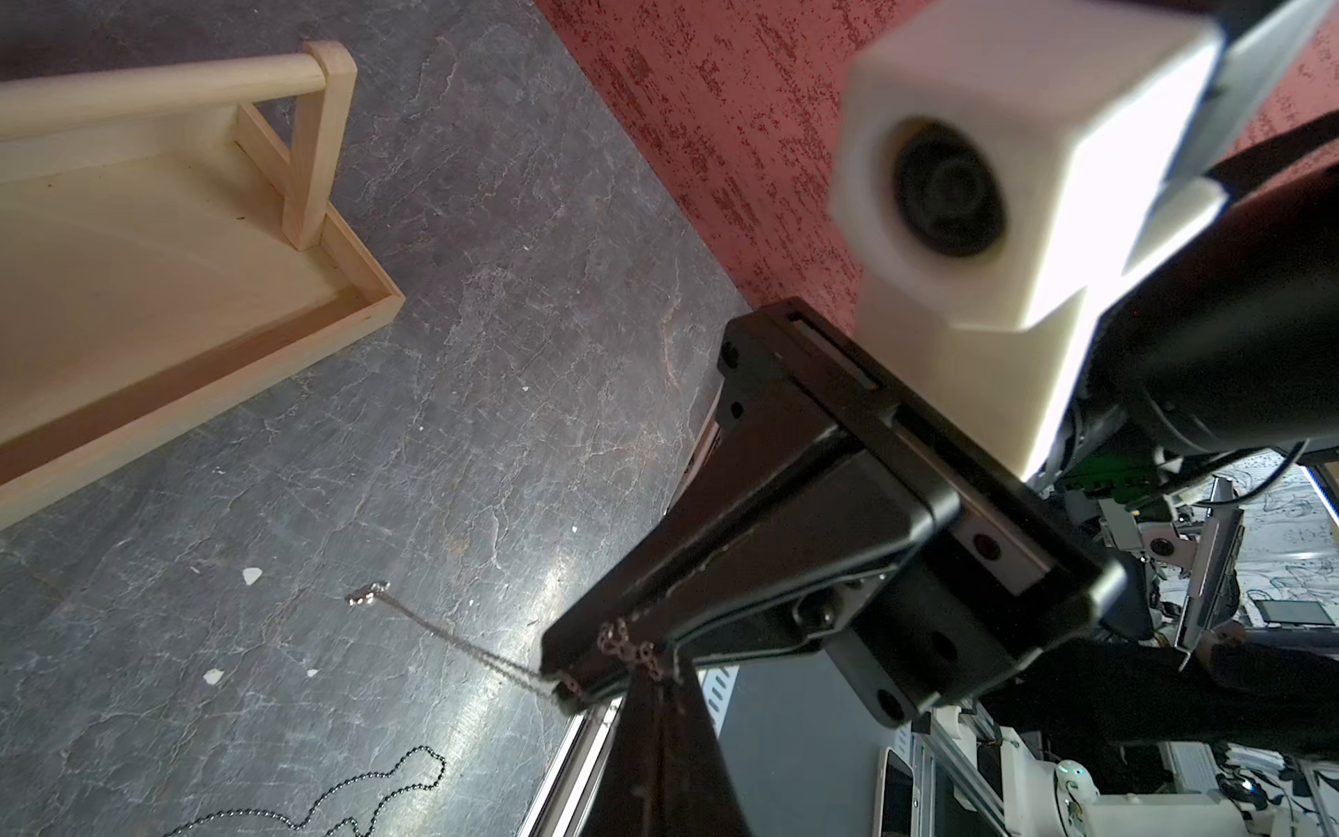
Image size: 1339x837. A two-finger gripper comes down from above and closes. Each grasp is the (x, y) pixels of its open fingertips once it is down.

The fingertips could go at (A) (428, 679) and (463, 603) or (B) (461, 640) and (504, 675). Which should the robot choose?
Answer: A

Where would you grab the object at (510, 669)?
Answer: [[473, 682], [497, 635]]

